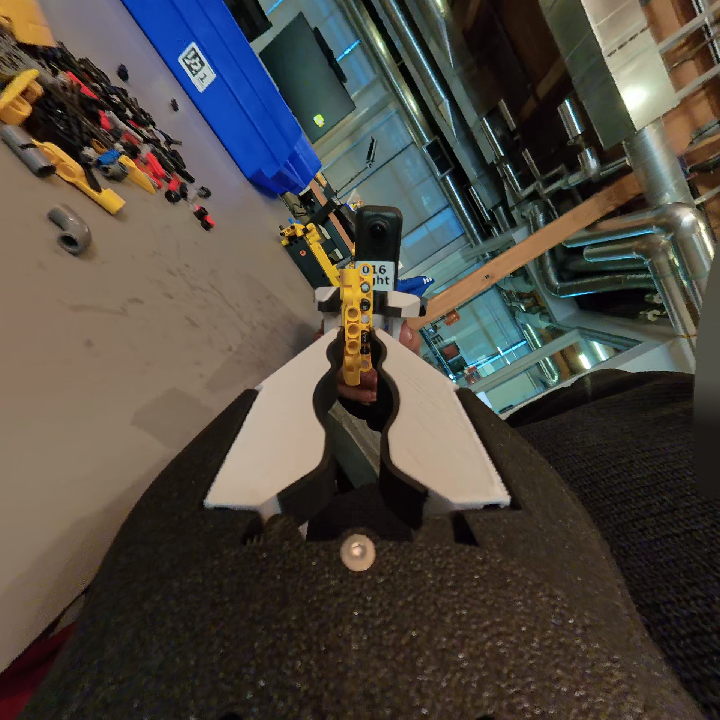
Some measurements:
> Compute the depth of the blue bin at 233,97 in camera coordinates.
39.8 centimeters
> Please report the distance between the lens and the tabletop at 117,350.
11.4 centimeters
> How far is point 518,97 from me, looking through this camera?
355.4 centimeters
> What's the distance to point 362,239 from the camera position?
29.5 centimeters
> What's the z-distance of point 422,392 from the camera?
9.4 centimeters
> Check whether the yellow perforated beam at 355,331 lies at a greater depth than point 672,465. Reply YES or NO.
NO
